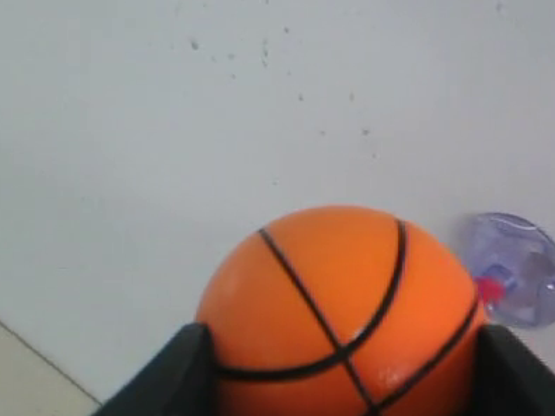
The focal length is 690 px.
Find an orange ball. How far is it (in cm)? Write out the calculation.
Position in the image: (341, 314)
Endpoints: (215, 359), (470, 388)
Apparent size = √((470 − 215)² + (388 − 359)²) = 257 px
True size ≈ 4.0 cm
Distance from the camera = focal length × true size / apparent size = 690 × 4.0 / 257 = 10.7 cm
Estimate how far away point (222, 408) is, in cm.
10.9
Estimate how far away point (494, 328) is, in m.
0.115
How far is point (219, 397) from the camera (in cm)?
10.9
